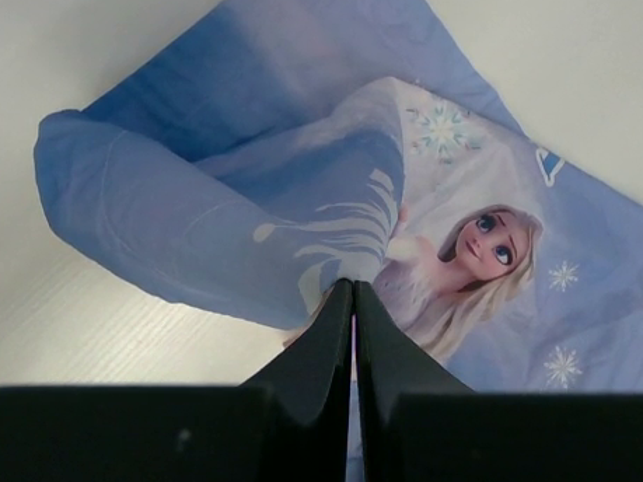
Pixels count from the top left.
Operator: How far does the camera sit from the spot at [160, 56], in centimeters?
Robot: 42.8 cm
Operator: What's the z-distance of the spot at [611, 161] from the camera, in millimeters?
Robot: 528 mm
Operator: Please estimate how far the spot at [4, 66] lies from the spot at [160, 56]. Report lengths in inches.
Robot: 4.2 in
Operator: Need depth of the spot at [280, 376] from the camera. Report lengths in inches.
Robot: 3.4 in
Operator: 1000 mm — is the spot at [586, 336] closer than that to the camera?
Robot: yes
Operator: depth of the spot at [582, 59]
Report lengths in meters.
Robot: 0.508 m
